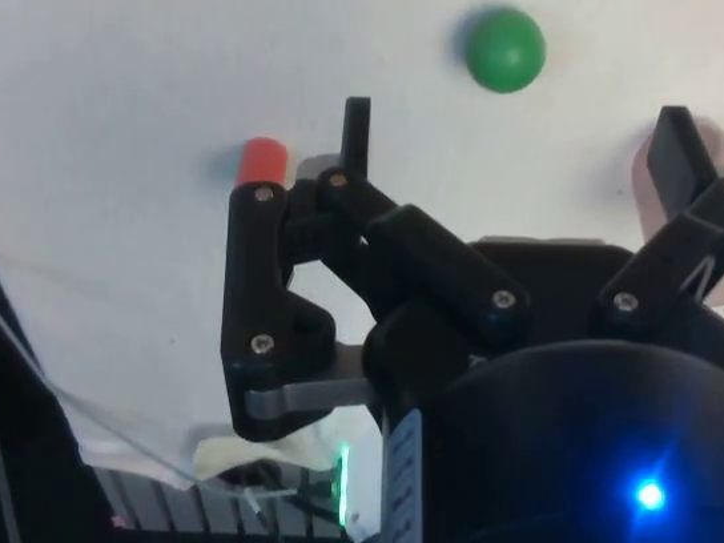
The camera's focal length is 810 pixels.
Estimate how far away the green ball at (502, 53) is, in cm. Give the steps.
Actual size ≈ 4.1 cm
Edge pixels: (476, 80), (534, 22)
Size in the image = √((534 − 476)² + (80 − 22)²) = 82 px
Distance = focal length × actual size ÷ size in the image = 810 × 4.1 ÷ 82 = 40.5 cm
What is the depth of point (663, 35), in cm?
45.0
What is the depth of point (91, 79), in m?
0.49
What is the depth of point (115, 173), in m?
0.54
